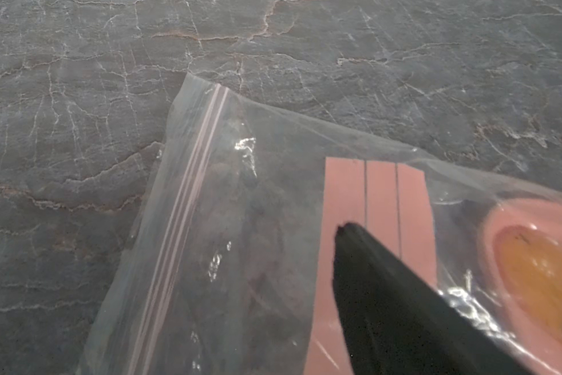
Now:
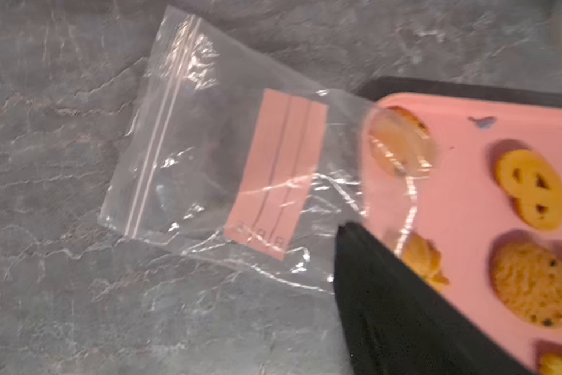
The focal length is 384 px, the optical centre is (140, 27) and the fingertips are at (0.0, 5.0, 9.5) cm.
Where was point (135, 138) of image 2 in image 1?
[141, 236]
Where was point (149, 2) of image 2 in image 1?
[166, 82]
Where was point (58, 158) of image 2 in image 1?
[22, 275]
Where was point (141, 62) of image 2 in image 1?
[153, 146]
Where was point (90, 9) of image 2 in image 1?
[96, 85]
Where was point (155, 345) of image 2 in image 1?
out of view
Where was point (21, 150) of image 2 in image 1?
out of view
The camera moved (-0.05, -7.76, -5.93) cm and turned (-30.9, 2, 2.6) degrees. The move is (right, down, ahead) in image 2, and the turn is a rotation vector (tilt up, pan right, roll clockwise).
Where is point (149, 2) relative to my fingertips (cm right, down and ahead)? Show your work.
Same point in image 1: (166, 82)
Lens distortion: small
Corrected for the turn = (166, 82) rotated by (30.9, -2, -2.6) degrees = (151, -135)
Shift in y = -135 - 2 = -137 px
Pixels from centre = -135 - 27 = -162 px
Depth = (focal length * move down - pixels from centre * move ahead) / shift = (384 * (-7.76) - (-162) * (-5.93)) / (-137) = (-2979.84 - 960.66) / (-137) = -3940.5 / (-137) = 28.8 cm
Right of the camera = (x - centre x) * depth / focal length = (149 - 140) * 28.8 / 384 = 0.7 cm
Down from the camera = (y - centre y) * depth / focal length = (2 - 27) * 28.8 / 384 = -1.9 cm
Offset = (right, down, depth) - fingertips = (0.7, -1.9, 28.8) - (0.0, 5.0, 9.5) = (0.7, -6.9, 19.3) cm
If I closed now, would that point be between the fingertips? no
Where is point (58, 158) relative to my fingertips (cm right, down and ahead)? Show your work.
Same point in image 1: (22, 275)
Lens distortion: small
Corrected for the turn = (22, 275) rotated by (30.9, -2, -2.6) degrees = (33, 46)
Shift in y = 46 - 158 = -112 px
Pixels from centre = 46 - 27 = 19 px
Depth = (focal length * move down - pixels from centre * move ahead) / shift = (384 * (-7.76) - 19 * (-5.93)) / (-112) = (-2979.84 - (-112.67)) / (-112) = -2867.17 / (-112) = 25.6 cm
Right of the camera: about -5.5 cm
Down from the camera: about 8.2 cm
Offset = (right, down, depth) - fingertips = (-5.5, 8.2, 25.6) - (0.0, 5.0, 9.5) = (-5.5, 3.2, 16.1) cm
If I closed now, would that point be between the fingertips? no
